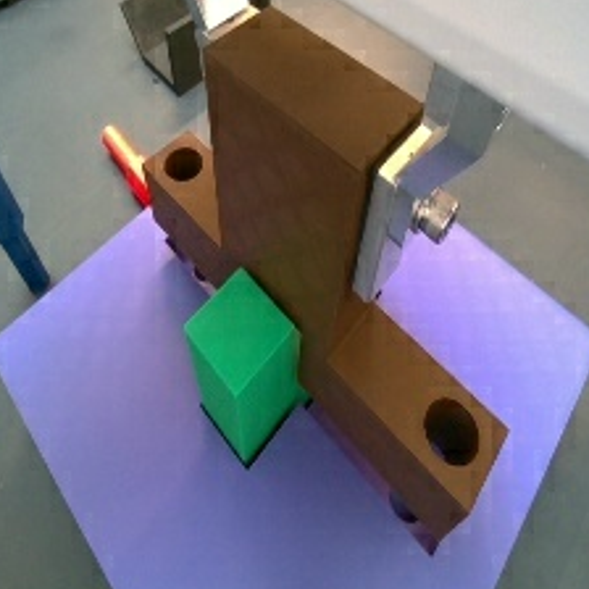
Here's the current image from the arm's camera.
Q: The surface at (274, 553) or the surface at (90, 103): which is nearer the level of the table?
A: surface at (90, 103)
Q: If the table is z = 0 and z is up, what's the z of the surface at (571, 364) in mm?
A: 52
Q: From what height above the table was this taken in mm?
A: 242
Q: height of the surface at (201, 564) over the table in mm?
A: 54
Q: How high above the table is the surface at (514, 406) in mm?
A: 52
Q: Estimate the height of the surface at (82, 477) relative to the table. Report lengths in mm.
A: 53
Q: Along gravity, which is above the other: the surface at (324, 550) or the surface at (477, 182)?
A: surface at (324, 550)
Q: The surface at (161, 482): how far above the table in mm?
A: 53
